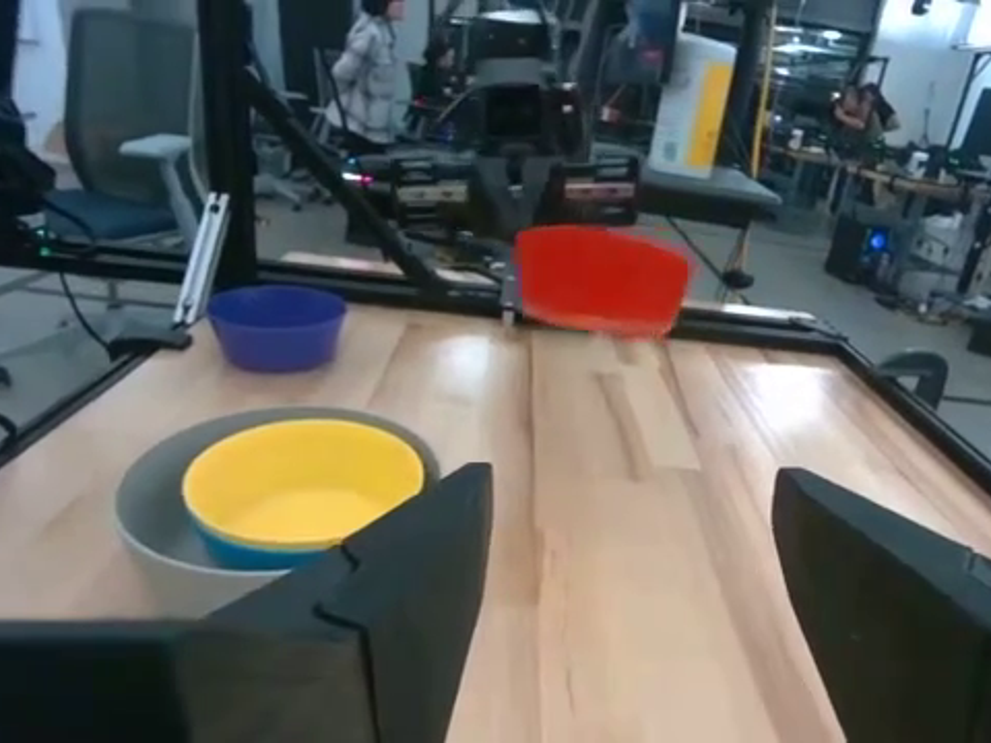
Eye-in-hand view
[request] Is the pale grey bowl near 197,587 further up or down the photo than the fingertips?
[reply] The pale grey bowl near 197,587 is further down in the photo.
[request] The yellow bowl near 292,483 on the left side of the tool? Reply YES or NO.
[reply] YES
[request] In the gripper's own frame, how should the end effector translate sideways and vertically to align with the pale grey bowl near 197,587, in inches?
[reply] You'd move 6.6 in left and 4.7 in down.
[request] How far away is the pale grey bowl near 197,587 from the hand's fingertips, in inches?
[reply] 9.6 in, roughly.
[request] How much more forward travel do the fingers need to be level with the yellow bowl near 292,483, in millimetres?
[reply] I'd say 247 mm.
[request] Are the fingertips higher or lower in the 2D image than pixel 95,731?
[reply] The fingertips are higher in the 2D image.
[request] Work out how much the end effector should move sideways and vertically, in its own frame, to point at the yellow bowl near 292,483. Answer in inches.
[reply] It's 7.1 in left and 5.5 in down in the gripper's frame.
